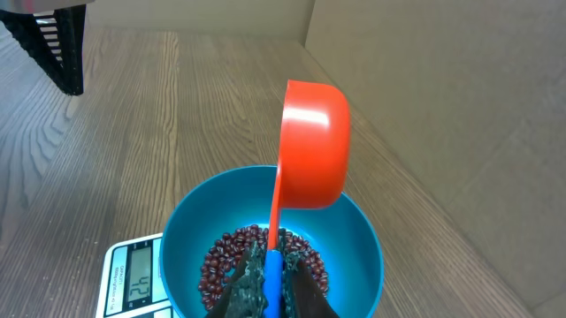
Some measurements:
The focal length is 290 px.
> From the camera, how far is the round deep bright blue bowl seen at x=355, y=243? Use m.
around 0.251 meters
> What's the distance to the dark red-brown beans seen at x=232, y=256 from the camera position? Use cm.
around 27.0 centimeters
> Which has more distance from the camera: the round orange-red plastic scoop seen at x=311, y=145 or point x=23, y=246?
point x=23, y=246
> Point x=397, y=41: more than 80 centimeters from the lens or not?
no
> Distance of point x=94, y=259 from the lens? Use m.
around 0.291 meters
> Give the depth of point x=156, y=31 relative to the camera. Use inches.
around 32.3 inches
